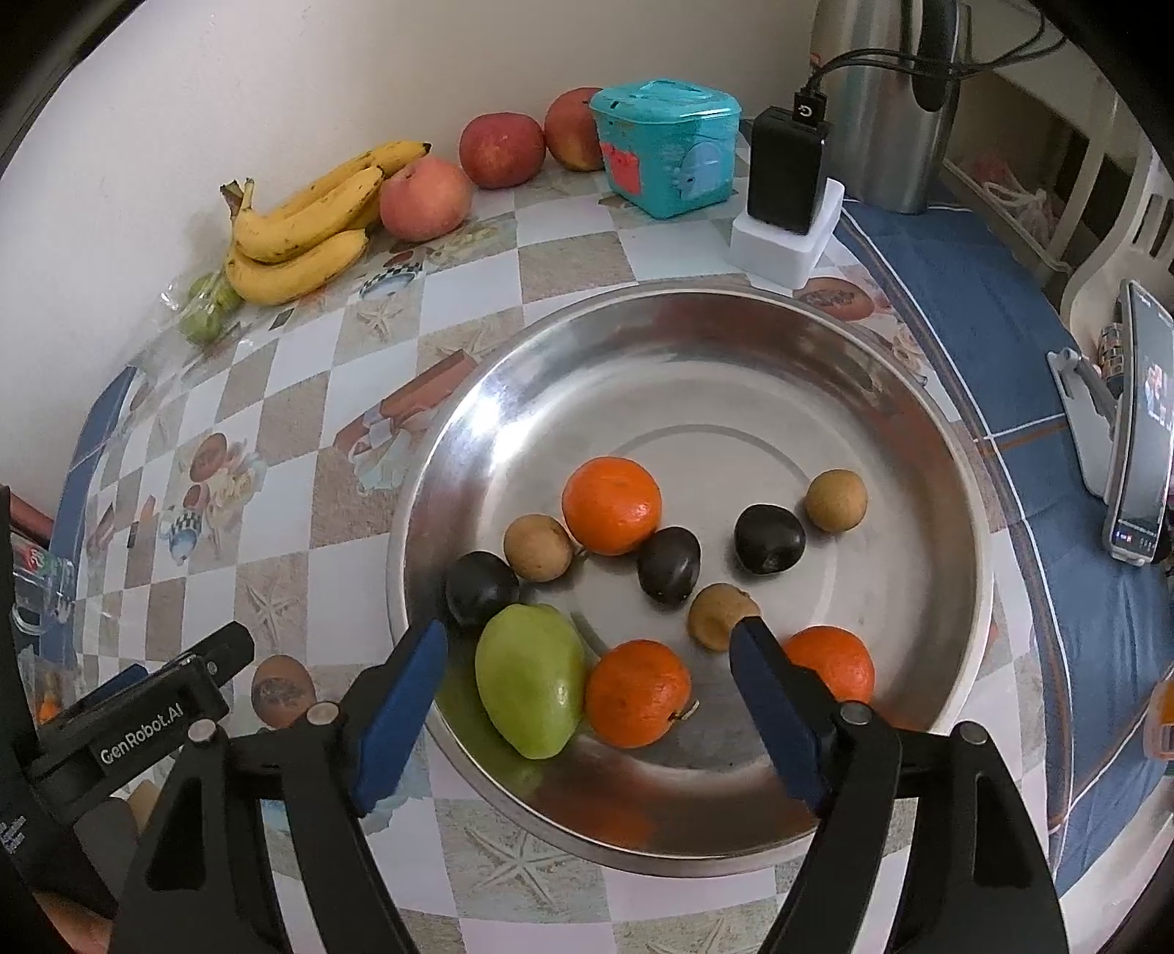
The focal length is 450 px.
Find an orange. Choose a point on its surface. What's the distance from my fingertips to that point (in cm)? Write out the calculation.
Where the fingertips would meet: pixel (588, 628), depth ≈ 12.9 cm
Orange: pixel (609, 498), depth ≈ 15.4 cm
Ahead = object depth − fingertip depth = 15.4 − 12.9 = 2.5 cm
Right of the fingertips ≈ 0.7 cm
Down from the fingertips ≈ -3.9 cm
Straight-line distance = √(ahead² + right² + down²) = √(2.5² + 0.7² + (-3.9)²) = 4.7 cm
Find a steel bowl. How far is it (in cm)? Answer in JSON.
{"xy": [735, 392], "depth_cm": 19.4}
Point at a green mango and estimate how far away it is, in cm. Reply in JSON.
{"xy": [532, 660], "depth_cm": 13.5}
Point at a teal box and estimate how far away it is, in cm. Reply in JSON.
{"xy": [666, 133], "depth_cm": 19.1}
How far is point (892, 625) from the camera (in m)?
0.144
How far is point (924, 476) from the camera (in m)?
0.148
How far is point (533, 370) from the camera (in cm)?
19.2
